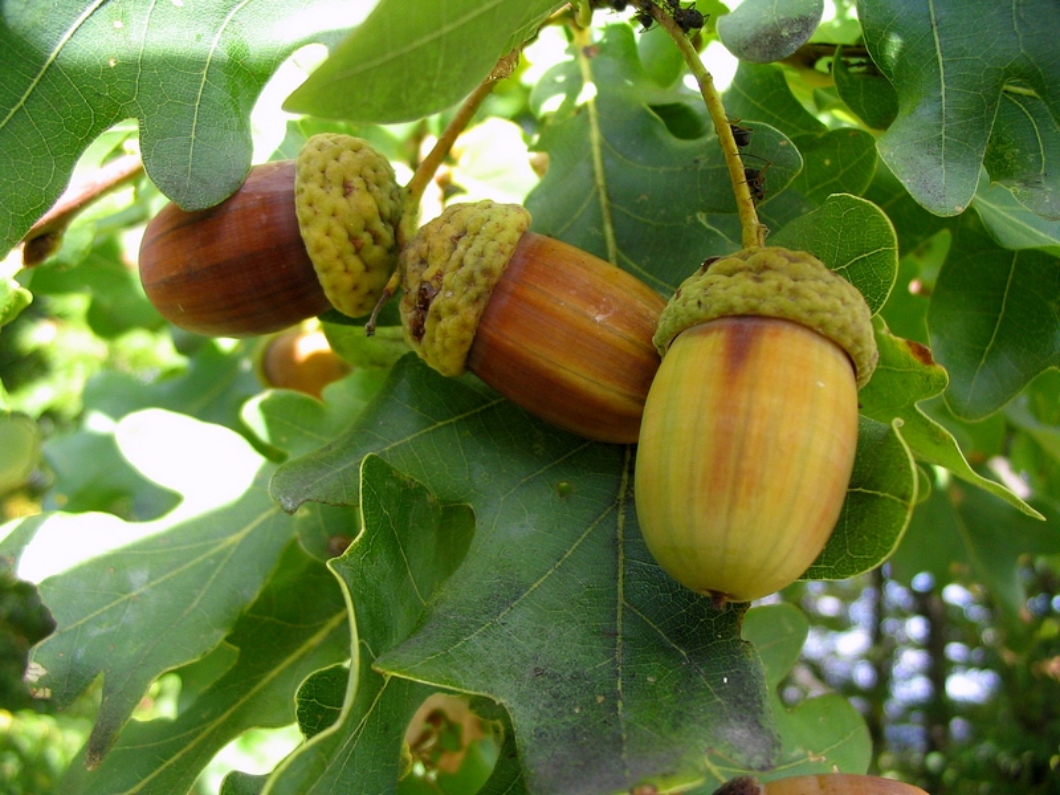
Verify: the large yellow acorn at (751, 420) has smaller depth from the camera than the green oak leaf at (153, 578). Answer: yes
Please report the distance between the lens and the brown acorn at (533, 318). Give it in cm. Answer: Depth: 13.7 centimeters.
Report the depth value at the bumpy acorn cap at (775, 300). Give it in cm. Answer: I'd say 12.6 centimeters.
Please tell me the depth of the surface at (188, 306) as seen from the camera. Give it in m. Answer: Its depth is about 0.152 meters.
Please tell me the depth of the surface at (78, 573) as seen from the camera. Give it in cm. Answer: I'd estimate 16.3 centimeters.
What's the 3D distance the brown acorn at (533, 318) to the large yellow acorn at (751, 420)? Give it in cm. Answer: They're about 2.7 centimeters apart.
